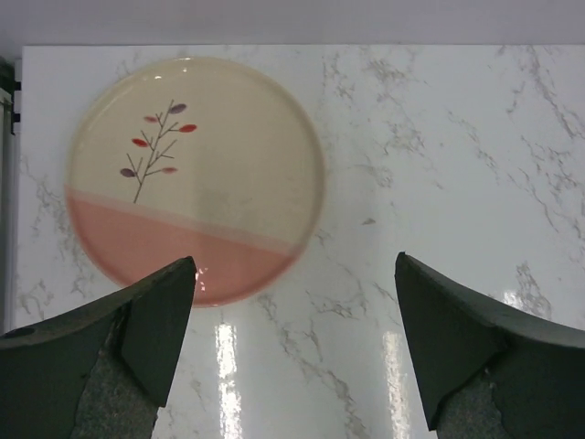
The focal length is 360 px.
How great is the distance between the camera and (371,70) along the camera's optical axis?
0.340 meters

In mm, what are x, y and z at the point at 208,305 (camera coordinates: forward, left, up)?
(289, 72, -68)

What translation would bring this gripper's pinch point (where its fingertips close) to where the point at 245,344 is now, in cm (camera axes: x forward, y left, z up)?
(14.3, 4.1, -8.2)

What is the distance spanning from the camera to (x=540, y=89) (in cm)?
35.8

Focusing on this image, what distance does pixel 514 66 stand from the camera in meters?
0.358

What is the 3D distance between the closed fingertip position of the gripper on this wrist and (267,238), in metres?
0.154

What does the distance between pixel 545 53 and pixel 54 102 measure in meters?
0.473

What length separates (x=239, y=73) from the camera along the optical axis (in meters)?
0.320

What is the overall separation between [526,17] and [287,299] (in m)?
0.334

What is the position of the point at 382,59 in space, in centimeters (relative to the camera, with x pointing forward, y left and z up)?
(34.3, -8.2, 15.5)

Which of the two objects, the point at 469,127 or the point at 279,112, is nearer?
the point at 279,112

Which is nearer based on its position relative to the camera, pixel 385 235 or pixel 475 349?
pixel 475 349

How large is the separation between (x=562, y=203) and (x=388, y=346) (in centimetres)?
22.0

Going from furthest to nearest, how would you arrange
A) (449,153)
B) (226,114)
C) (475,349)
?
(449,153), (226,114), (475,349)

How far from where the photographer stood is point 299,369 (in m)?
0.294

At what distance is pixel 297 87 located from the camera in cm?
33.0

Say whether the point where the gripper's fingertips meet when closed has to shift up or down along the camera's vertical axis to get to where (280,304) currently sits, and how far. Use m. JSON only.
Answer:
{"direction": "down", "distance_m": 0.051}

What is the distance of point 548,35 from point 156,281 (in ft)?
1.423

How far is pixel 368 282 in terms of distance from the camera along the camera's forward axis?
1.019 feet

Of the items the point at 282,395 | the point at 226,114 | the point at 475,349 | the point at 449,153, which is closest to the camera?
the point at 475,349

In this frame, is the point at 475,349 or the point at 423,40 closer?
the point at 475,349

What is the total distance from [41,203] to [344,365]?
0.931 feet

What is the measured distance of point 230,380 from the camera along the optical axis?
0.942 feet

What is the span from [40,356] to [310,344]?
0.842 feet

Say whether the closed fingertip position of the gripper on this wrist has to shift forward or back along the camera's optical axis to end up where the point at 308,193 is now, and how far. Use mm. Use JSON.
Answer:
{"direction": "forward", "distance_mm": 161}

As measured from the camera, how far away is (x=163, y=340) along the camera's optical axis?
0.368 feet

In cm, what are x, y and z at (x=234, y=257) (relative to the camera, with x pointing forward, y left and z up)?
(29.7, 5.2, -3.0)
